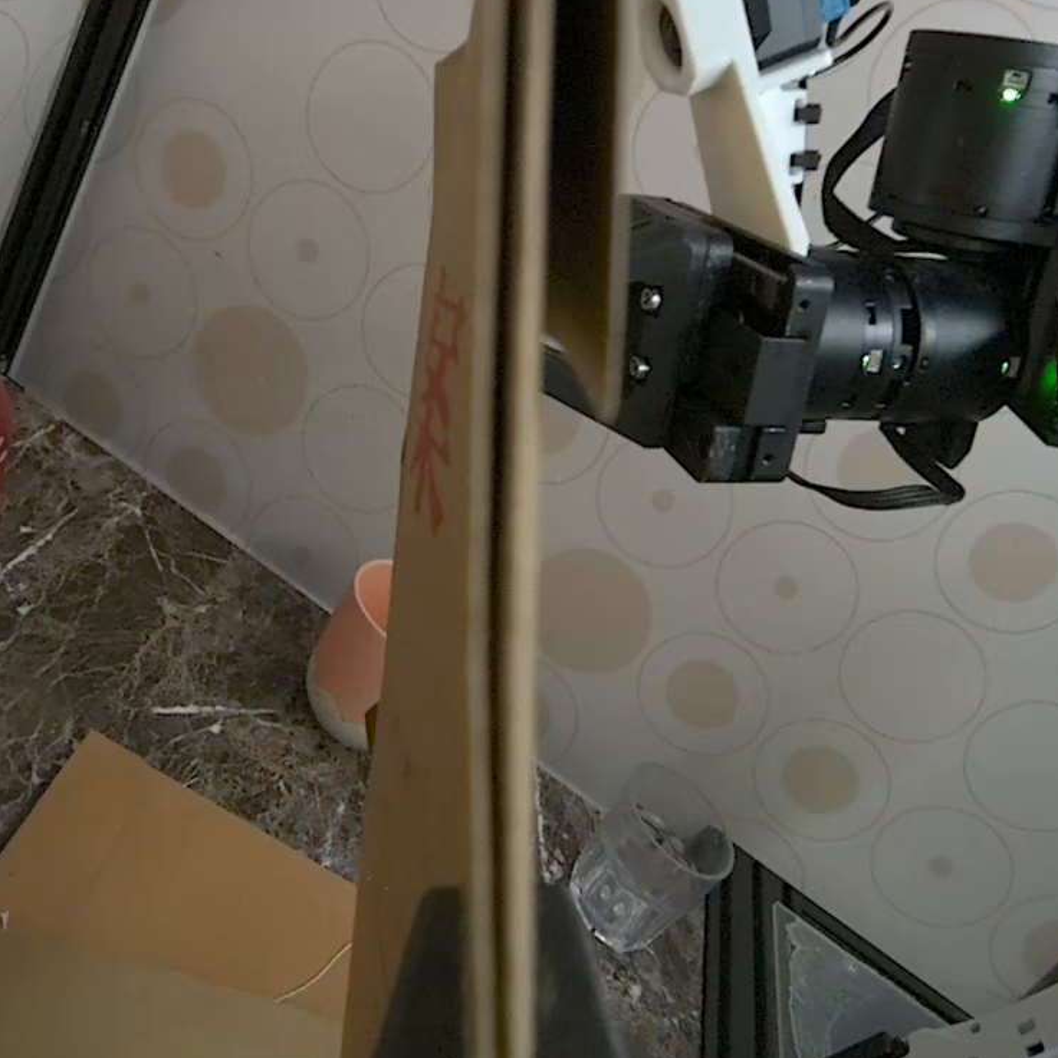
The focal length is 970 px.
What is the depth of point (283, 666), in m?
0.691
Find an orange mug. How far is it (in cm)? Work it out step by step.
Pixel: (345, 672)
Endpoints: (336, 738), (360, 567)
Size in the image = √((360 - 336)² + (738 - 567)²) = 173 px
Actual size ≈ 11.2 cm
Distance = focal length · actual size / size in the image = 970 · 11.2 / 173 = 62.8 cm
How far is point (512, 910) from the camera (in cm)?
6.1
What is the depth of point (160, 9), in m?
0.753
